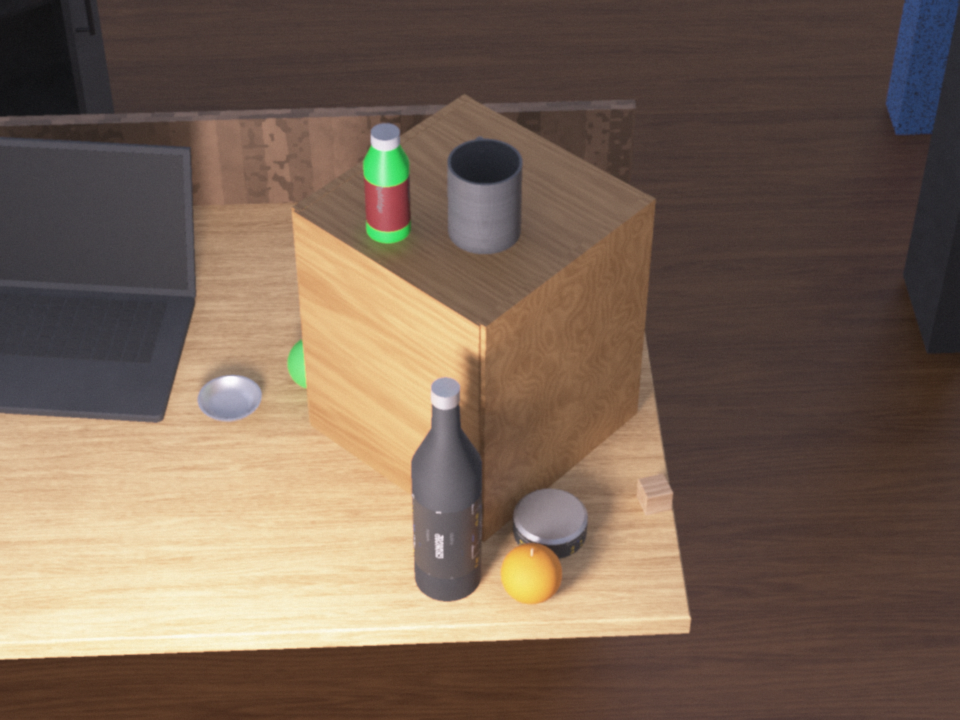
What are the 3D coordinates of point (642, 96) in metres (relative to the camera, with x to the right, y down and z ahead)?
(0.354, -0.574, 4.250)

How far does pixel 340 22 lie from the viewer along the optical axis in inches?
175.16

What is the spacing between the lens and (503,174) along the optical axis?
6.910 ft

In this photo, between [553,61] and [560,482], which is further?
[553,61]

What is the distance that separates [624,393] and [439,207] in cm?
35.7

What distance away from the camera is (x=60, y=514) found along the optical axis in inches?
89.55

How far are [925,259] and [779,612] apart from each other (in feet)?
2.678

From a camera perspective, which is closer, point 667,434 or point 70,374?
point 70,374

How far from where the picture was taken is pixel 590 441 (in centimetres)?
233.3

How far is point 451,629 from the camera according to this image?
216.2cm

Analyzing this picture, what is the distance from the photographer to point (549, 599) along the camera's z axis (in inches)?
86.06

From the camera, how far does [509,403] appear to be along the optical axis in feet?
6.987

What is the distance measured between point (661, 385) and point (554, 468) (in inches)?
52.82

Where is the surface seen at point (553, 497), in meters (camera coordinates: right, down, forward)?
(0.085, 0.158, 2.249)

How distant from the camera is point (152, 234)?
8.183 ft

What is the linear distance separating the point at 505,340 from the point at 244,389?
0.482 m
